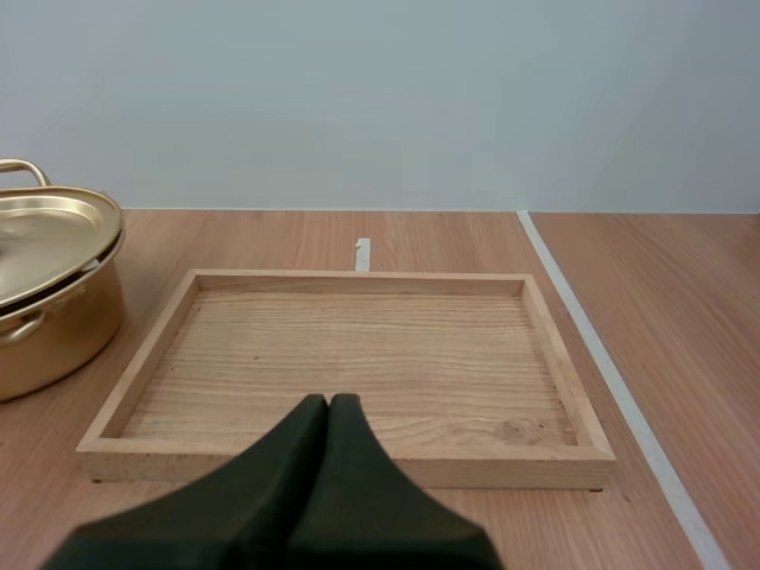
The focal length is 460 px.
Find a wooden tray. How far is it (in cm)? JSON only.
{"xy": [457, 365], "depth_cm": 28.9}
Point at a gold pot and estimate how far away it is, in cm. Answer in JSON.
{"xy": [62, 234], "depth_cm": 29.4}
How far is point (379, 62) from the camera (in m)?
0.394
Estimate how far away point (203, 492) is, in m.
0.064
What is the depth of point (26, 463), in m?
0.240
